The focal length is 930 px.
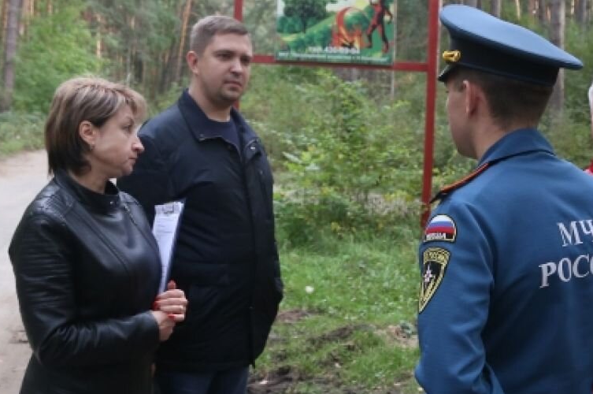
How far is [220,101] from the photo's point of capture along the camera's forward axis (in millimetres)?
3722

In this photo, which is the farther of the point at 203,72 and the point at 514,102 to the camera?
the point at 203,72

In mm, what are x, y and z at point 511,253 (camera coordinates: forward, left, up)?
(2017, -470, -123)

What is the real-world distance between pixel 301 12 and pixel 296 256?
2871 millimetres

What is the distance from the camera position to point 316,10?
1037 centimetres

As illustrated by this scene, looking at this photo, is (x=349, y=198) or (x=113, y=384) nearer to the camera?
(x=113, y=384)

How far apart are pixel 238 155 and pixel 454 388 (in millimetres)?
1966

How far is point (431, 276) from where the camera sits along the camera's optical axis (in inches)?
80.4

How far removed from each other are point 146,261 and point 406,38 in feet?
125

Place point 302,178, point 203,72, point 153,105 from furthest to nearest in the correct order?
point 153,105 → point 302,178 → point 203,72

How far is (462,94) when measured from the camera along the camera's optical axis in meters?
2.19

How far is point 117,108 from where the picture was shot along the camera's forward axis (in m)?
3.01

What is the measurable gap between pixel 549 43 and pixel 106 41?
52398 mm

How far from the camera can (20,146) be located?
28.2 m

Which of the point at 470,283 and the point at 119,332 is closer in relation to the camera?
the point at 470,283

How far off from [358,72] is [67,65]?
1763 cm

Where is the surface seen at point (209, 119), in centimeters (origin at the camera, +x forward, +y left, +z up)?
(371, 34, 31)

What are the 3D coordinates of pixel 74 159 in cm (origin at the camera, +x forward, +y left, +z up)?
(295, 69, 12)

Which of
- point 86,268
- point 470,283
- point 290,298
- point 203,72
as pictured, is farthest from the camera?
point 290,298

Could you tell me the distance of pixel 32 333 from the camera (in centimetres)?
275

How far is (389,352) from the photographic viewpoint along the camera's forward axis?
7.20 metres

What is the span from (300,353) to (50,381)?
182 inches

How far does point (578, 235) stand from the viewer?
209 centimetres
